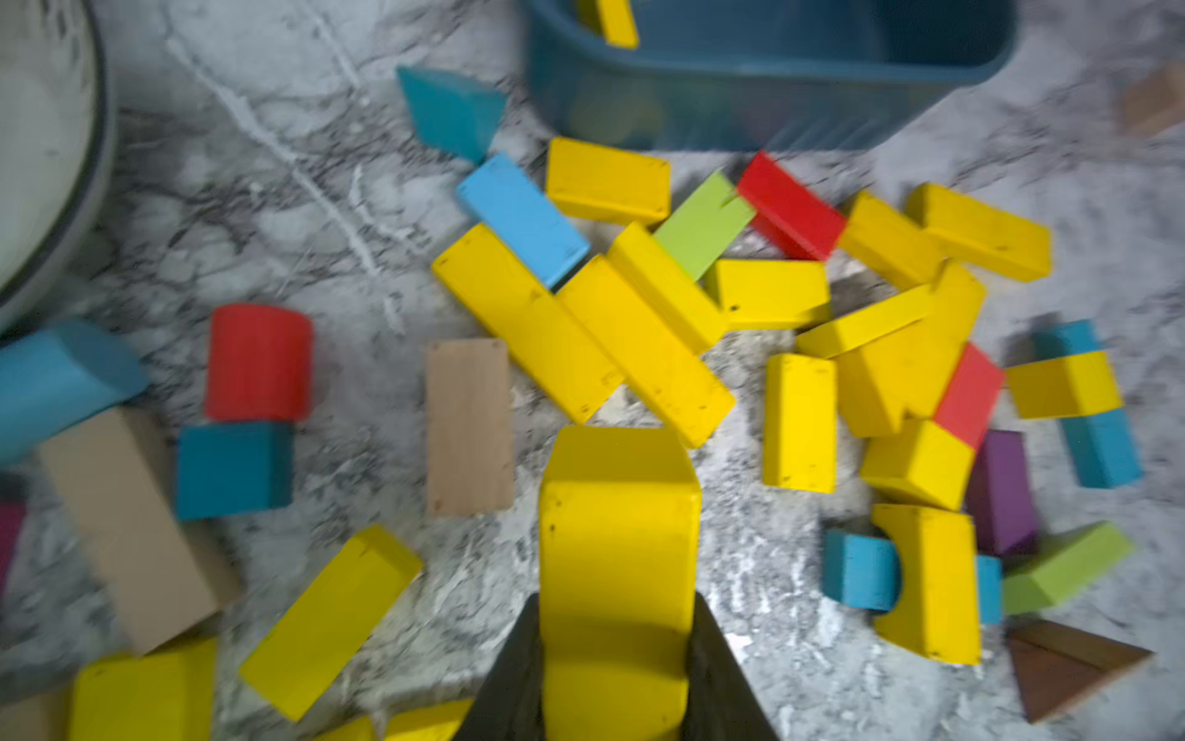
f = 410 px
As the camera sees it, on which side, right or left, is the lime-green block located at 713,214 free to be touched without a sideways swipe also catching the yellow bar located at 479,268?
[a] left [b] right
=> b
So that the arms' paths don't cross, which object should the left-hand arm in the image handle, the short yellow block located at 318,634 or the lime-green block located at 713,214?
[a] the lime-green block [b] the short yellow block
=> b
Zoomed in at the bottom of this image and scrolling up, which of the short yellow block located at 318,634 or the yellow bar comes into view first?
[a] the short yellow block [b] the yellow bar
=> a
Does the lime-green block located at 713,214 fail to be farther from the camera than the short yellow block located at 318,634?
[a] yes [b] no
=> b
With +z pointing forward from the camera, does the short yellow block located at 318,634 have the greater z coordinate compared with the lime-green block located at 713,214?
[a] no [b] yes
=> a
